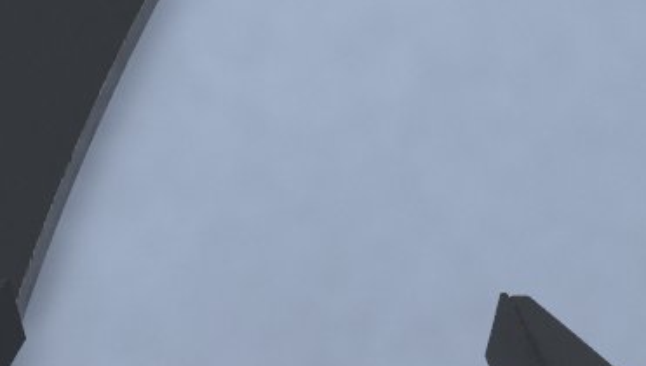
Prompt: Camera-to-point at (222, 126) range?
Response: Approximately 6.5 inches.

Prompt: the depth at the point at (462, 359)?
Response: The camera is 6.8 inches from the point at (462, 359).

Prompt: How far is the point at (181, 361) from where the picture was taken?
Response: Its depth is about 6.2 inches.

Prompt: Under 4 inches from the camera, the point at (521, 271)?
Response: no

